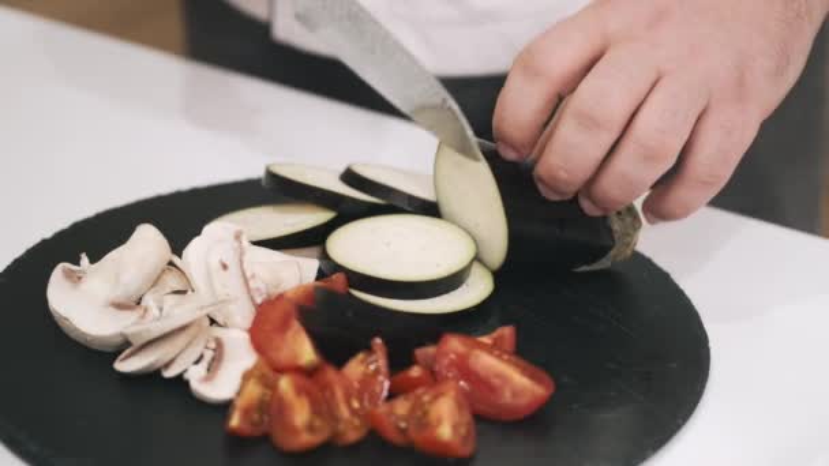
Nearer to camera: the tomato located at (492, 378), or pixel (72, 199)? The tomato located at (492, 378).
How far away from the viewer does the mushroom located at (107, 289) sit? 69.3 centimetres.
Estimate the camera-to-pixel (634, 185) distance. 71.1 centimetres.
